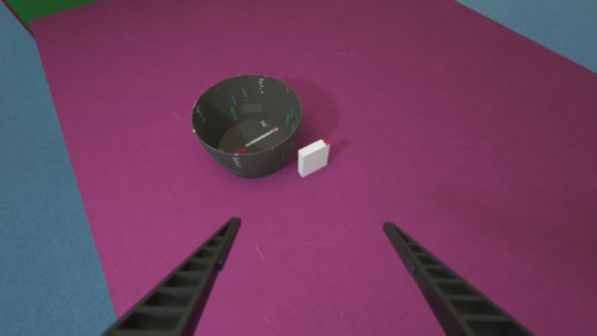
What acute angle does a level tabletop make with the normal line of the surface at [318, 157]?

about 0 deg

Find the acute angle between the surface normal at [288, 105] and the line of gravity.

about 80 deg

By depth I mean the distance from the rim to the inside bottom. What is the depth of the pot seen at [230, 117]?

about 78mm

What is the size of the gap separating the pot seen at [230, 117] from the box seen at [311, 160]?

about 11mm

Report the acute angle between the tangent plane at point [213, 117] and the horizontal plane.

about 78 deg

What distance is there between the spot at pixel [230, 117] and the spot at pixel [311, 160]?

about 156mm

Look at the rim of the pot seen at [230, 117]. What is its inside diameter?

about 142mm

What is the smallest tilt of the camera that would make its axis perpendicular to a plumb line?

about 57 deg

